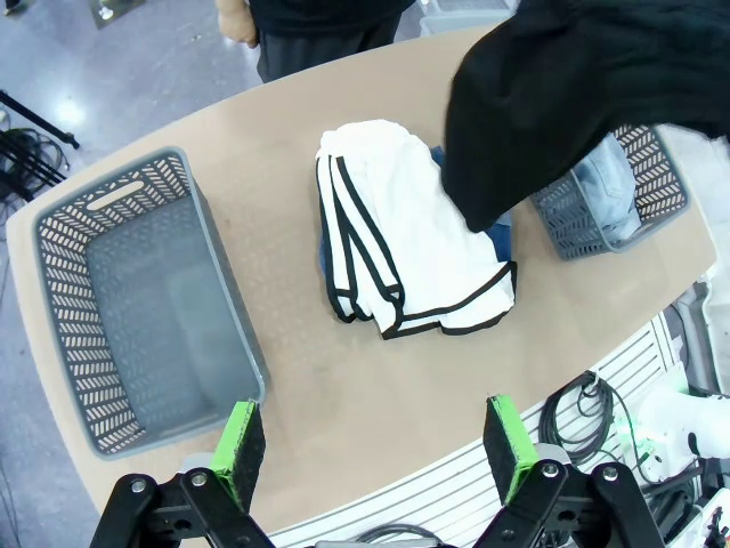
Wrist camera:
<question>Check whether the point at 326,27 lies at a greater depth than the point at 423,458.
[1] No [2] Yes</question>
<answer>[2] Yes</answer>
<question>Is the point at 237,359 nearer the camera than the point at 295,526, or is it the reverse?
[1] the point at 295,526 [2] the point at 237,359</question>
<answer>[2] the point at 237,359</answer>
<question>What's the z-distance of the point at 610,258 from the camera?
[1] 58.2cm [2] 103.5cm</question>
<answer>[1] 58.2cm</answer>
<question>how far away is the point at 418,158 from the camera in this shot
[1] 23.8cm [2] 11.5cm [3] 49.4cm [4] 102.5cm</question>
<answer>[3] 49.4cm</answer>
<question>Where along the depth axis is the point at 22,281, counting from the camera?
[1] 12.1cm [2] 98.1cm [3] 24.3cm [4] 48.8cm</question>
<answer>[4] 48.8cm</answer>
<question>I need the actual distance from the point at 610,258 to the point at 237,359, not the on-screen one.
[1] 58.2cm [2] 35.7cm</question>
<answer>[1] 58.2cm</answer>
<question>Please determine how far apart the point at 326,27 and the point at 295,526 are.
[1] 89.9cm [2] 47.8cm</question>
<answer>[1] 89.9cm</answer>
<question>Distance, the point at 423,458 to the point at 418,158?
[1] 39.1cm [2] 22.9cm</question>
<answer>[1] 39.1cm</answer>
